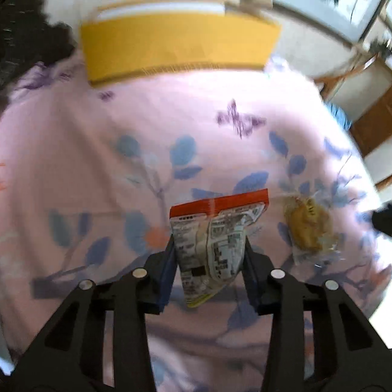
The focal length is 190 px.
The point at (138, 152): less than 9.5cm from camera? Reply YES or NO.
=> NO
Depth estimate for the pink floral tablecloth at (73, 145), please.
=> Approximately 18.7cm.
Tell me if the point at (136, 222) is nearer to the camera than 8cm. Reply YES or NO.
=> NO
Does the point at (115, 231) fall at a range of less than 8cm from the camera? Reply YES or NO.
=> NO
